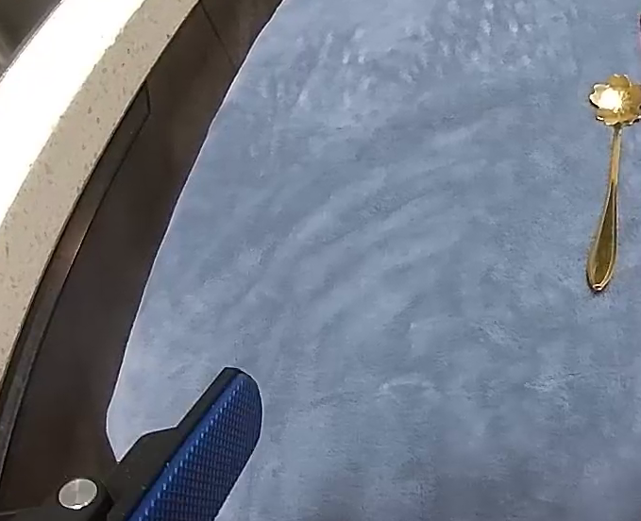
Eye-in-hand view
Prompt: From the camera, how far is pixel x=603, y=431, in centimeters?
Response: Maybe 19.0 centimeters.

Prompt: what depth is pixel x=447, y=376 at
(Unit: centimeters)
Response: I'd estimate 22.5 centimeters.

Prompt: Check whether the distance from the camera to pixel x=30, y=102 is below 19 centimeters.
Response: No.

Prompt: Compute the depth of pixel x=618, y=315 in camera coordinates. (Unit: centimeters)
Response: Looks like 20.8 centimeters.

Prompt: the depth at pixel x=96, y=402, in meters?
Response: Close to 0.329 meters.

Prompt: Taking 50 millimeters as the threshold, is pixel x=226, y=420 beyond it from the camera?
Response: Yes.

